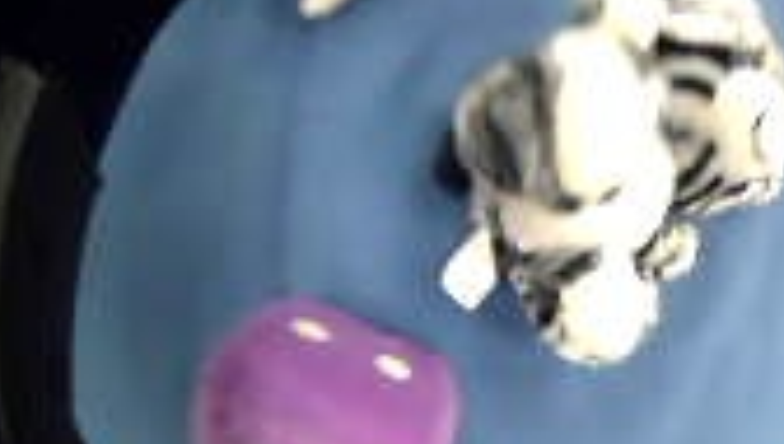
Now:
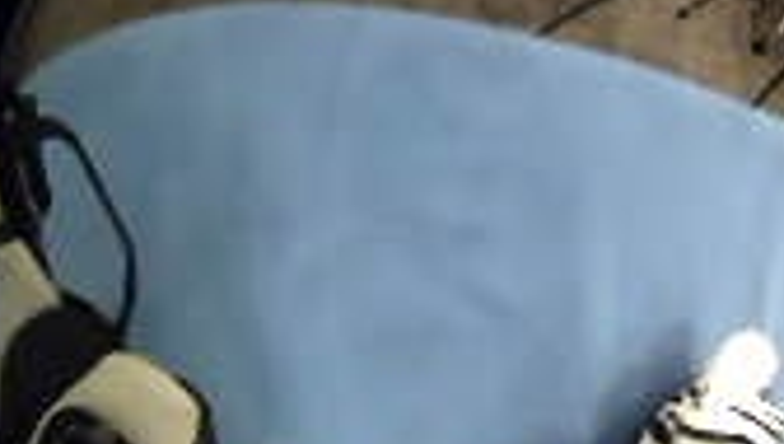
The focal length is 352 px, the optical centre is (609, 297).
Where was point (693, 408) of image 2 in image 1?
[680, 18]
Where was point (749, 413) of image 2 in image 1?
[741, 28]
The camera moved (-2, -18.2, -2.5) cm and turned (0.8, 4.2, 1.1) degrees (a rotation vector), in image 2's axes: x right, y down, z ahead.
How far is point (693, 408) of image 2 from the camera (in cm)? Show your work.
Same point in image 1: (680, 18)
Lens distortion: too large to triangulate
Depth ≈ 16.2 cm
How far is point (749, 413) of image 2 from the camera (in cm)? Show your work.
Same point in image 1: (741, 28)
Lens distortion: too large to triangulate
Depth ≈ 16.2 cm
